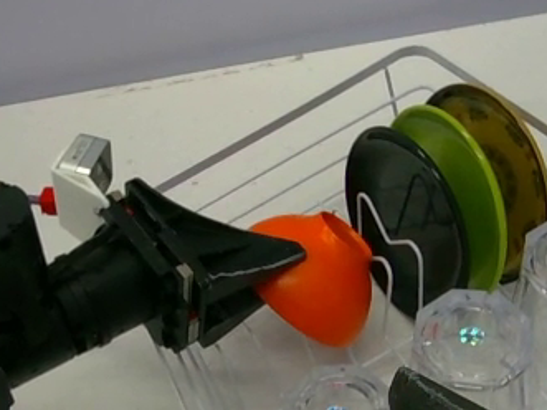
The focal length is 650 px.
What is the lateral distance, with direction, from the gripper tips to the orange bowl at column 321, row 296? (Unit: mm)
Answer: Something like 81 millimetres right.
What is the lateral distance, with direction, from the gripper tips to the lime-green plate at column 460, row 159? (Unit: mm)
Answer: Something like 167 millimetres right.
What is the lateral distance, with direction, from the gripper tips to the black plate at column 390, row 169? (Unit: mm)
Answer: Something like 135 millimetres right.
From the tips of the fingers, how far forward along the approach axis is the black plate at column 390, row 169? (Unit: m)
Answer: That'd be 0.269 metres.
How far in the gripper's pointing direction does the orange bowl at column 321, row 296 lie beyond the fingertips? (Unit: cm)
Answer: Roughly 18.4 centimetres.
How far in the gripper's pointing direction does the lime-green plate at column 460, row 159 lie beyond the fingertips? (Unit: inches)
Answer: 9.5 inches in the pointing direction.
